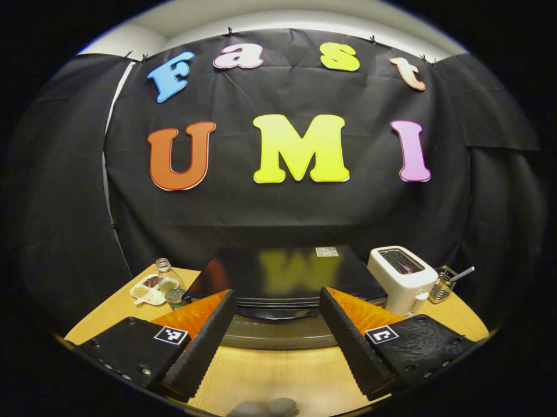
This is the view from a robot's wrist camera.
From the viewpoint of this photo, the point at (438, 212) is 62.6 centimetres away.
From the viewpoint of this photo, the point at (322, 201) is 66.2 centimetres away.
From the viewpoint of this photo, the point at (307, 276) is 30.6 centimetres away.
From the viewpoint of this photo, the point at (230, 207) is 67.0 centimetres away.
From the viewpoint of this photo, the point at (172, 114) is 60.4 centimetres away.
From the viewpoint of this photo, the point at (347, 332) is 7.4 centimetres away.
